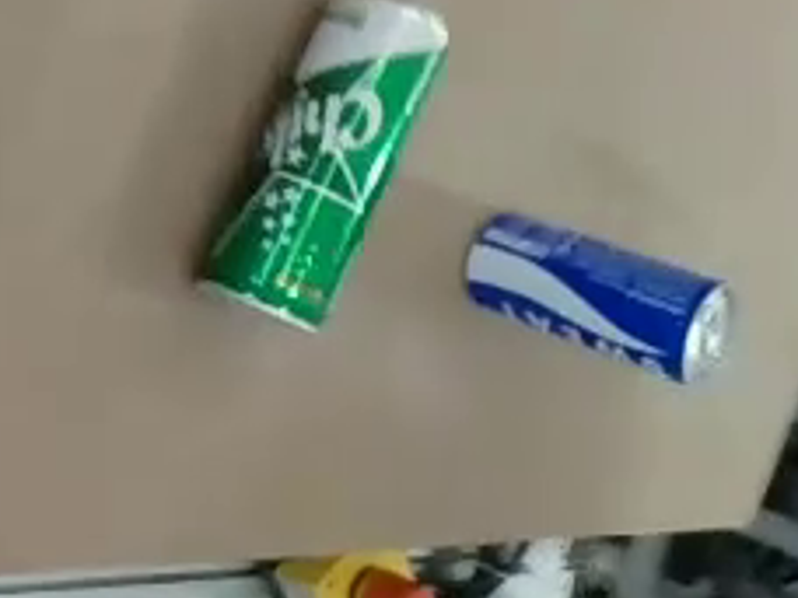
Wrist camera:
<question>If I want to set a napkin beside the green can near <327, 162> on the side facing the blue can near <600, 299>, which side of the green can near <327, 162> is that in the image, left or right? Answer in JSON.</question>
<answer>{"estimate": "right"}</answer>
<question>If the image were mistakenly rotated 180 degrees, which side of centre would the blue can near <600, 299> land on, left or right? Answer in JSON.</question>
<answer>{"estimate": "left"}</answer>
